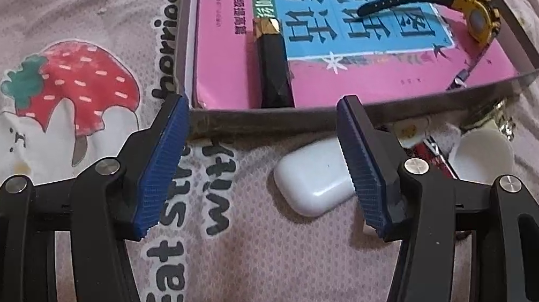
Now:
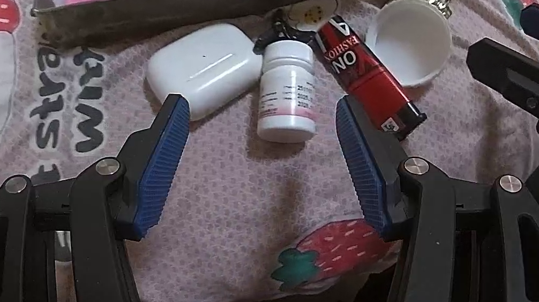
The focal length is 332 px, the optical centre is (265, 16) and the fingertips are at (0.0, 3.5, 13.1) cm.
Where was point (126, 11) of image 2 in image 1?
[262, 119]
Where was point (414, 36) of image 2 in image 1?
[485, 157]
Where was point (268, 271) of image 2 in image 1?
out of view
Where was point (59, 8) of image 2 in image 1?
[205, 111]
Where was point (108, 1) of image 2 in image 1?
[253, 113]
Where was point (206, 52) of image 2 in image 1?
[329, 162]
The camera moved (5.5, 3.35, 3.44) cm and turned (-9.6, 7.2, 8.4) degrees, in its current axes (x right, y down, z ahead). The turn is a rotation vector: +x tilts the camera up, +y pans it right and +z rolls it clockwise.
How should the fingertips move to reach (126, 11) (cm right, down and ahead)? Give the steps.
In image 1: (262, 119)
Lens distortion: too large to triangulate
Depth: about 16.2 cm
Right of the camera: about -7.3 cm
Down from the camera: about -0.2 cm
From the fingertips = (right, down, depth) - fingertips = (-7.3, -0.2, 16.2) - (0.0, 3.5, 13.1) = (-7.3, -3.7, 3.1) cm
Between the fingers? no
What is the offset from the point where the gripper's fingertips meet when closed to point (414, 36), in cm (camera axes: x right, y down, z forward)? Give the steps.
In image 1: (485, 157)
Lens distortion: too large to triangulate
Depth: about 17.4 cm
Right of the camera: about 8.4 cm
Down from the camera: about 1.2 cm
From the fingertips = (right, down, depth) - fingertips = (8.4, 1.2, 17.4) - (0.0, 3.5, 13.1) = (8.4, -2.3, 4.3) cm
Between the fingers? no
